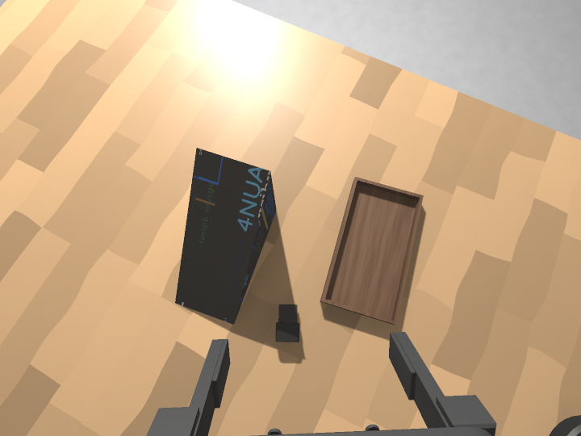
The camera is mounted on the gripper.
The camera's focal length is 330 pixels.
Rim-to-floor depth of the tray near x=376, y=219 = 9mm
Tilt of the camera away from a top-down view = 16°
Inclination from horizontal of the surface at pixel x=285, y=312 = 0°
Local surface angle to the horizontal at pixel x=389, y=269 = 0°
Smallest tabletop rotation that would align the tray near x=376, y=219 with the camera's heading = 18°
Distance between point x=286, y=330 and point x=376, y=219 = 152mm
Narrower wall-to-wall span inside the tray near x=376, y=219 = 70mm
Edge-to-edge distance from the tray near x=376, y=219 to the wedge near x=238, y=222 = 73mm
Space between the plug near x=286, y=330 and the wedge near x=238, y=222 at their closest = 37mm
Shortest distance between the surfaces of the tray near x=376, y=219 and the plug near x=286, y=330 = 24mm
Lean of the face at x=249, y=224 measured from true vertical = 50°
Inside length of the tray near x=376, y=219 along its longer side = 134mm
